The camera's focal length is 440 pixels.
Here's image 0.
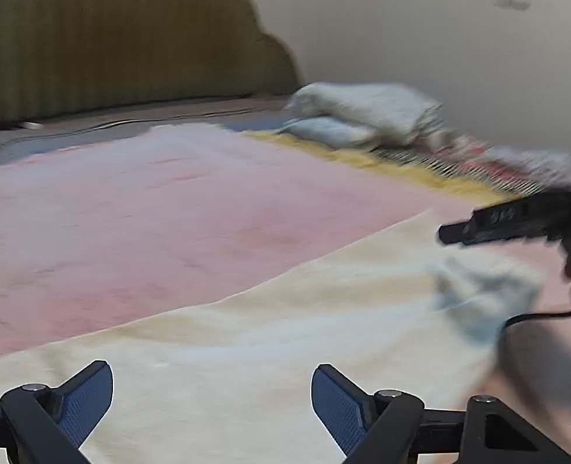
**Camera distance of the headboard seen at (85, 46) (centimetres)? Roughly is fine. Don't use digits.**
One hundred twenty-six centimetres

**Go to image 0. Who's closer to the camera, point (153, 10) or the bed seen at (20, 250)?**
The bed seen at (20, 250)

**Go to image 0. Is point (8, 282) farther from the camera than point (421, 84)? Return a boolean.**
False

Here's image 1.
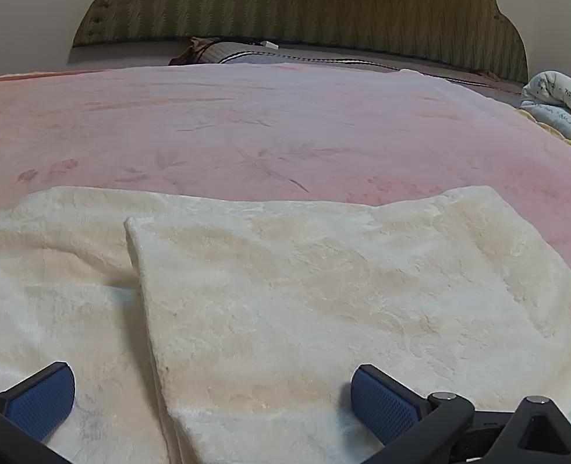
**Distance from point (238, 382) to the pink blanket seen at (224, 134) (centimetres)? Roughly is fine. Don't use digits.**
Twenty-eight centimetres

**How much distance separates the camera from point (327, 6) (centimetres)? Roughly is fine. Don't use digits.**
One hundred thirty-five centimetres

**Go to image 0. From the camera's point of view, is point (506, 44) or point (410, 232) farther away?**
Point (506, 44)

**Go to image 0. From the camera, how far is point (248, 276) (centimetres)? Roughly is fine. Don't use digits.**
Thirty-four centimetres

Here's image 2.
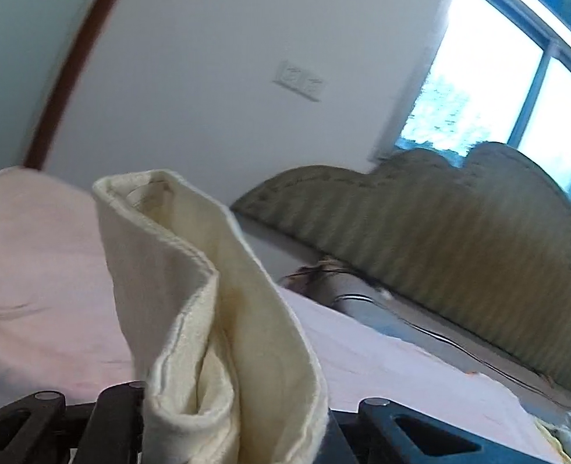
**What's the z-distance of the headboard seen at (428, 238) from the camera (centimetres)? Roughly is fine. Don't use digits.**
One hundred fifty-five centimetres

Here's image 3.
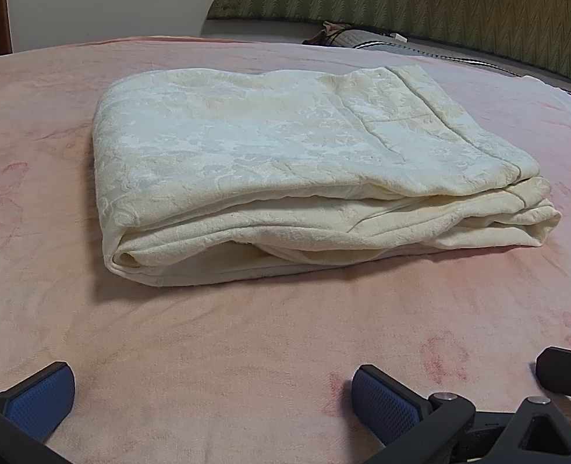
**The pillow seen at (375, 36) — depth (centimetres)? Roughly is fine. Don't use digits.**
One hundred fourteen centimetres

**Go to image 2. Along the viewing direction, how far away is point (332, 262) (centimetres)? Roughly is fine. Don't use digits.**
One hundred forty-seven centimetres

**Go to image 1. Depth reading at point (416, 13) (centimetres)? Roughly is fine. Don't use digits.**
One hundred forty-seven centimetres

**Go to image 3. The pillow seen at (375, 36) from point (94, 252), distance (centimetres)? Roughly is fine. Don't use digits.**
One hundred sixteen centimetres

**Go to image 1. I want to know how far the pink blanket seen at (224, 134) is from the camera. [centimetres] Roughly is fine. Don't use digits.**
Thirty-seven centimetres

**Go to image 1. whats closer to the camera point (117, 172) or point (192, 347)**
Point (192, 347)

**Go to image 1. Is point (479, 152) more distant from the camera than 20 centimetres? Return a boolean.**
True

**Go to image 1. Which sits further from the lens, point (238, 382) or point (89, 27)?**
Point (89, 27)

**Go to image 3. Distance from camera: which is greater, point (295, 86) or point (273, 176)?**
Point (295, 86)

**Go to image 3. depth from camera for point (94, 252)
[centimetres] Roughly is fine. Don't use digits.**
Twenty centimetres

